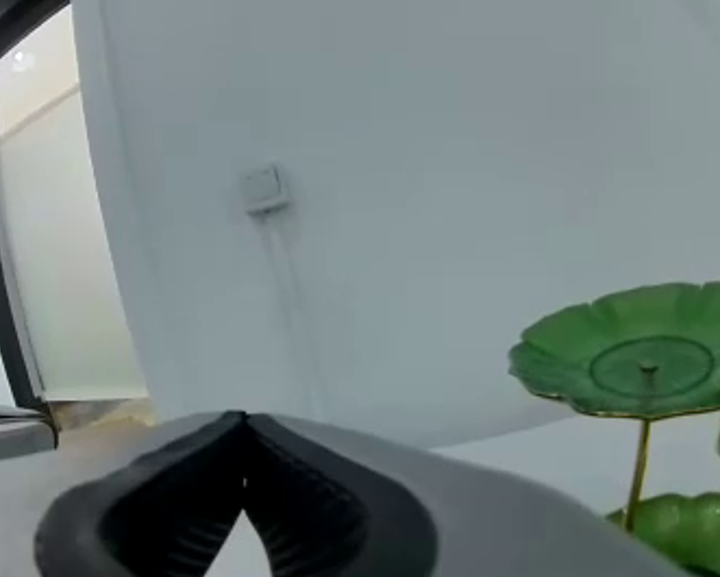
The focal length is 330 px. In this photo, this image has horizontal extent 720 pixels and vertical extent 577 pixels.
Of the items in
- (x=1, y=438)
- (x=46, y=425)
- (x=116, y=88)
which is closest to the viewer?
(x=1, y=438)

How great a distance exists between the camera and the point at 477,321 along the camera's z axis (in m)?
0.63

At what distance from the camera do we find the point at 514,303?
62.6cm

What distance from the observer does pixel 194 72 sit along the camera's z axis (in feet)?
1.74

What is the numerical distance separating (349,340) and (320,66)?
52.2 cm

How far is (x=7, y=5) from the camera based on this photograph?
0.56m

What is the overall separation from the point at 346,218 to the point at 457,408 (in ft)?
1.35

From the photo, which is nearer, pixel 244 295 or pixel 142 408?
pixel 244 295

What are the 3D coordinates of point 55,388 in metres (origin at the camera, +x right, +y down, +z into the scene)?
(-1.195, 0.466, 0.943)

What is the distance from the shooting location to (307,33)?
0.54 m

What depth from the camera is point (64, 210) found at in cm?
83.7

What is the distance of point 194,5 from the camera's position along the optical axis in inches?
19.89

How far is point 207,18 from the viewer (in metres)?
0.51

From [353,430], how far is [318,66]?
2.314ft

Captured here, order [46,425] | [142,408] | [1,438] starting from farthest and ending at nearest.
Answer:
1. [142,408]
2. [46,425]
3. [1,438]

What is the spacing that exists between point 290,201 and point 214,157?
7.03 inches

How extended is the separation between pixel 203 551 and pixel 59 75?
1.60 m

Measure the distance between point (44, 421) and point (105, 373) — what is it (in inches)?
44.38

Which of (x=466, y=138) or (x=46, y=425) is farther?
(x=466, y=138)

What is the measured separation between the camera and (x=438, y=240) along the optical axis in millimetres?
606

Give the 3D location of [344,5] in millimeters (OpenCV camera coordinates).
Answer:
(12, -556, 537)

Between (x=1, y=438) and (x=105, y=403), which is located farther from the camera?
(x=105, y=403)

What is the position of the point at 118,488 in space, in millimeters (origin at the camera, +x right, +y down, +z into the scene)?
(-47, 46, 52)
